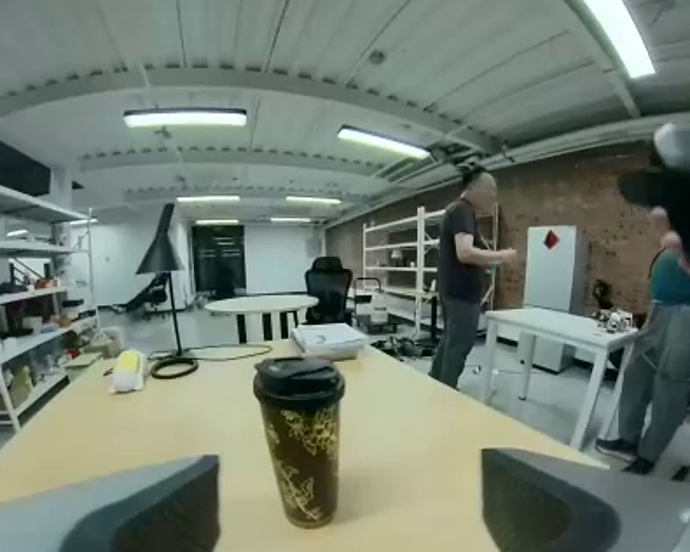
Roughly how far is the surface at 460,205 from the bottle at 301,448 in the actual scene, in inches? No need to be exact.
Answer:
roughly 64 in
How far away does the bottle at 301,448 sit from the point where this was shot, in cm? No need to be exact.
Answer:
Depth: 21 cm.
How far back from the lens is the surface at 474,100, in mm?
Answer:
Estimated at 2383 mm.
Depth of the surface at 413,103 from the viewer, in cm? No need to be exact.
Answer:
Around 261 cm.
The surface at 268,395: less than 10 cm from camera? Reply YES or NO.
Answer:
NO.
